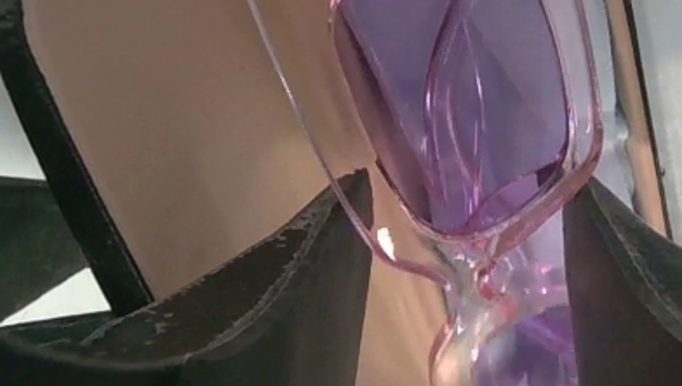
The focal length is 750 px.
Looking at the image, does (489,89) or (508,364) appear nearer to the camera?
(489,89)

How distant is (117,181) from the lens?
12.9 centimetres

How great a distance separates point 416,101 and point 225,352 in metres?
0.079

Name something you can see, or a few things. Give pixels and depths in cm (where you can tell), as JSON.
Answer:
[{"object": "open black case", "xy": [141, 35], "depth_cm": 13.3}, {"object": "sunglasses", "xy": [470, 63], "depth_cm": 13.4}, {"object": "pale blue strip", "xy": [615, 133]}]

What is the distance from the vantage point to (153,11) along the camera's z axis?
13.4 cm

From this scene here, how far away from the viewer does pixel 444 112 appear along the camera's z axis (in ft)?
0.452

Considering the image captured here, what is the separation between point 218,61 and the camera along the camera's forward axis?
0.146 m

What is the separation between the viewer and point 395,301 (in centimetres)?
17.0

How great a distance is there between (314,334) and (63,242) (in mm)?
111

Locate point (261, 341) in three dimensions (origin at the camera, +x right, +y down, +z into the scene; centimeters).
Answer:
(-0.7, 1.4, 7.7)

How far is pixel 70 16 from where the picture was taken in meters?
0.121

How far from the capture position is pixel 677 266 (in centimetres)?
9.1

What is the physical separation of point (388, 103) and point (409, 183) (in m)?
0.016

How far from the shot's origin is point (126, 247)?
129 millimetres

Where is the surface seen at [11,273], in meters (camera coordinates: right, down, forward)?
(-0.073, 0.017, 0.187)

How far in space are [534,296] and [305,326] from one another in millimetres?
74

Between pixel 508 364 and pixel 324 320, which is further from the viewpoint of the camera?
pixel 508 364

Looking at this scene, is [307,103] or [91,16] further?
[307,103]
